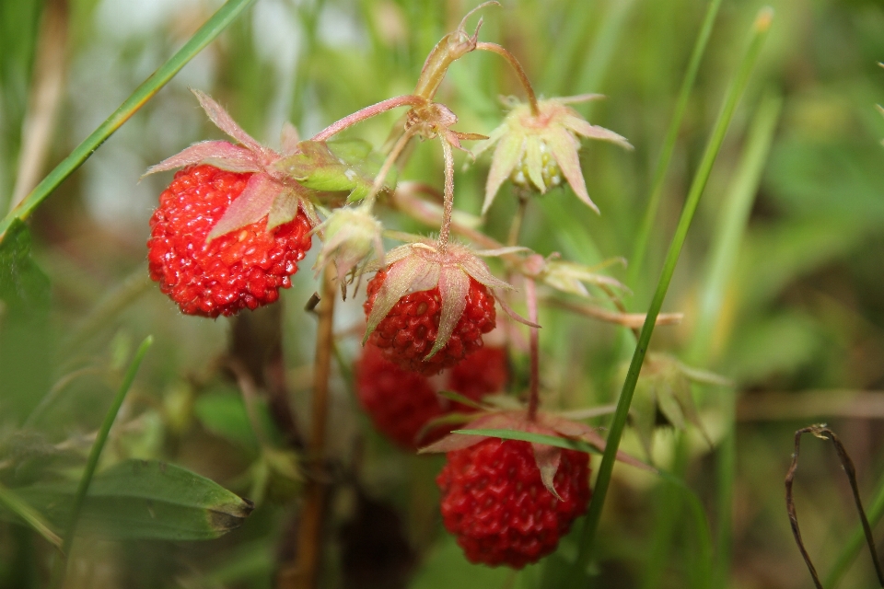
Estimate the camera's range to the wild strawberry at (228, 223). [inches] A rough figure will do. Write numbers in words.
Three inches.
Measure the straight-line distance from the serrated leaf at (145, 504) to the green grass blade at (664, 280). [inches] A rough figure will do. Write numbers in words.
Two inches.
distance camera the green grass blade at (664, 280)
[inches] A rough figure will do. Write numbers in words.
Four inches.
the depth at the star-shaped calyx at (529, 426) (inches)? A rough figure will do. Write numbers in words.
Four inches.
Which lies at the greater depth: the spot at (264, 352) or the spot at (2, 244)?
The spot at (264, 352).
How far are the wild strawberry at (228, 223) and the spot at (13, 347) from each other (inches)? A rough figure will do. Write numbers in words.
One inch.
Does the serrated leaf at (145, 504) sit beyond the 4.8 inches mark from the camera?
No.
